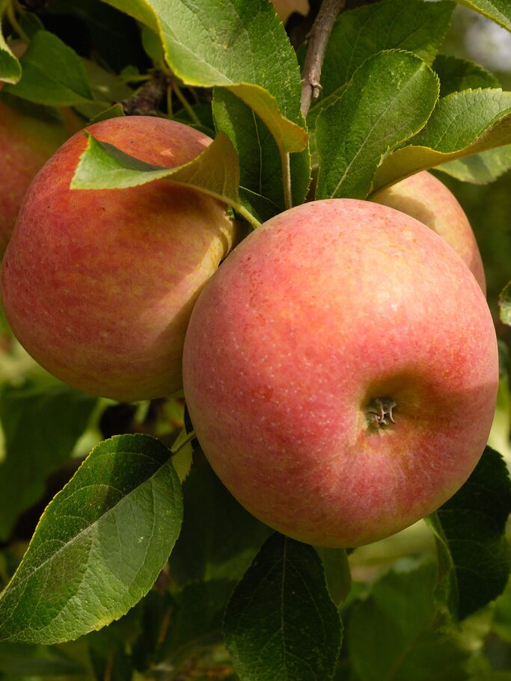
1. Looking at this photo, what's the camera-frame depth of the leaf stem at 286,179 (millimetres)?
307 mm
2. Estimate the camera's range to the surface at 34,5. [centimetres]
38.8 cm
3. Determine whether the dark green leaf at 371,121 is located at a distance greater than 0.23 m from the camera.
yes
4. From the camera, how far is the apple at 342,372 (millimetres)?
269 mm
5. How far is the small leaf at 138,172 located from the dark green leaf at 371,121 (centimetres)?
7.1 cm
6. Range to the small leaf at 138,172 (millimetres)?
270 mm
